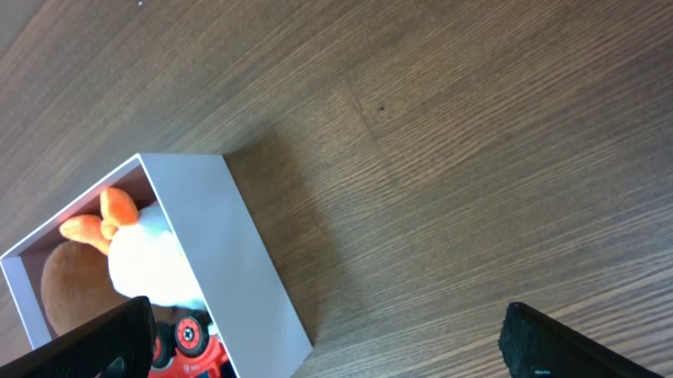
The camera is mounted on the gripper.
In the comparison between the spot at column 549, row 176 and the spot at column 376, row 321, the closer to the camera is the spot at column 549, row 176.
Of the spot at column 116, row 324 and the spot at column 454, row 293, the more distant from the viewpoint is the spot at column 454, row 293.
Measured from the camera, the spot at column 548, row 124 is 24 cm away.
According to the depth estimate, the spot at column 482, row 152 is 25 cm from the camera.
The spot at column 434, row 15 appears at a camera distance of 26 cm.
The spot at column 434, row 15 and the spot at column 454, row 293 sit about 21 cm from each other.
